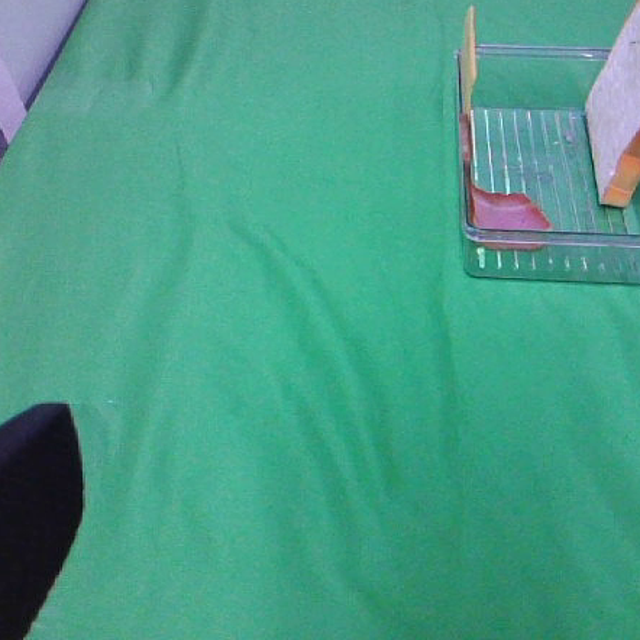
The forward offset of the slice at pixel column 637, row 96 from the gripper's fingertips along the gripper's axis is 363mm.
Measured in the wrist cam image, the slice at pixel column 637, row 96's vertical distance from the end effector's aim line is 8mm up.
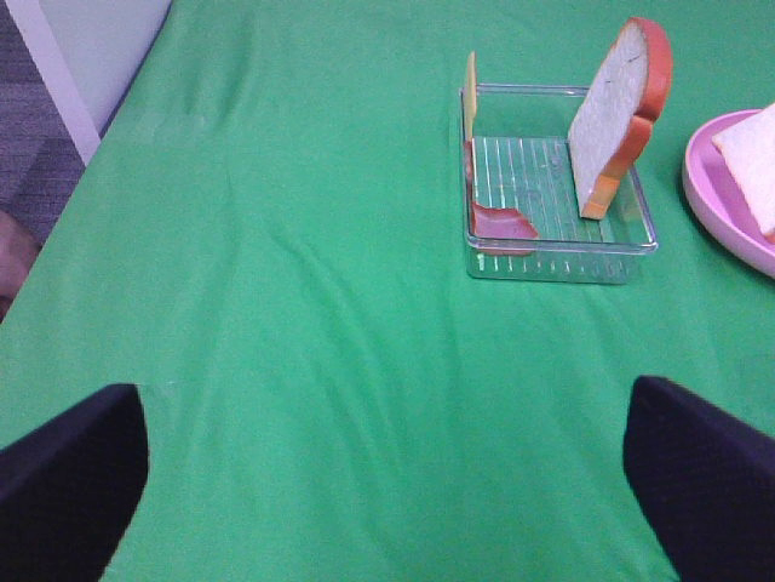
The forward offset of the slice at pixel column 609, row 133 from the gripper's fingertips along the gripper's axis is 361mm.
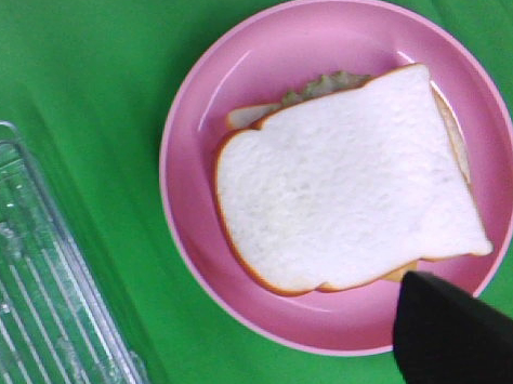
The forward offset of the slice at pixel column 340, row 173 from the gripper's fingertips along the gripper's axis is 180mm.
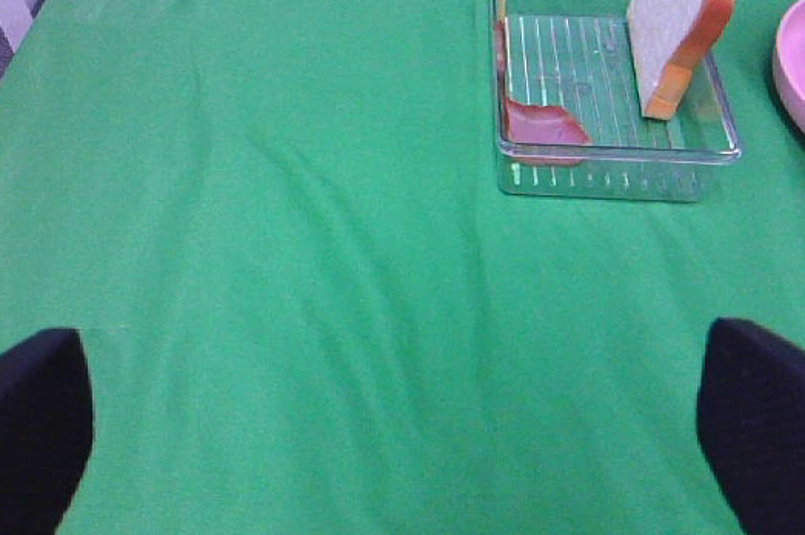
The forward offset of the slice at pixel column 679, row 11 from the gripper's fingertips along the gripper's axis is 362mm.
